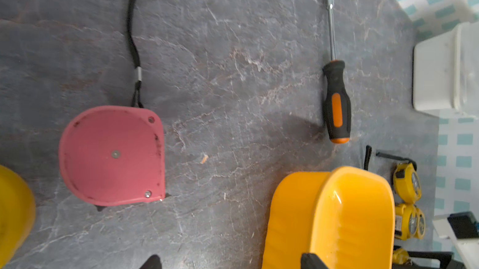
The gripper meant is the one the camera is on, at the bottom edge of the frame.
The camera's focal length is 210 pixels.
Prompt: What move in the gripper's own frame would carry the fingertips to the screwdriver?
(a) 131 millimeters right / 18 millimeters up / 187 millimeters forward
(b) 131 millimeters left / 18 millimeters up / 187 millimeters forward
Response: (a)

